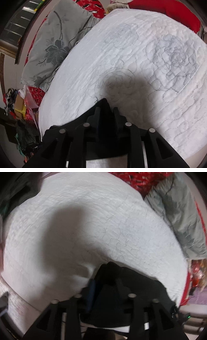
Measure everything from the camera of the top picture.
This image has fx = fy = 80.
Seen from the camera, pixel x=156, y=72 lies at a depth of 4 inches.
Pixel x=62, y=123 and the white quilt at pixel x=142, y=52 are 12 inches apart.
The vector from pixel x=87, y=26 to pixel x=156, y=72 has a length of 16 inches.
